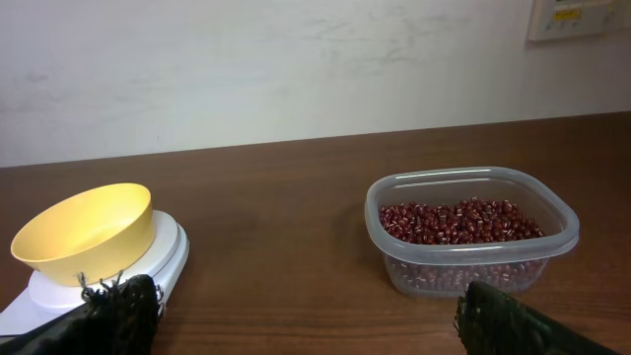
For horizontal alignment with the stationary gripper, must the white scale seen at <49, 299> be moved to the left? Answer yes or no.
No
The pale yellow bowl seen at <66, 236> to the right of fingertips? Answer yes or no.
No
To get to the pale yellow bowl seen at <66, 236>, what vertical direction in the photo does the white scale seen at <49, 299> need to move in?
Up
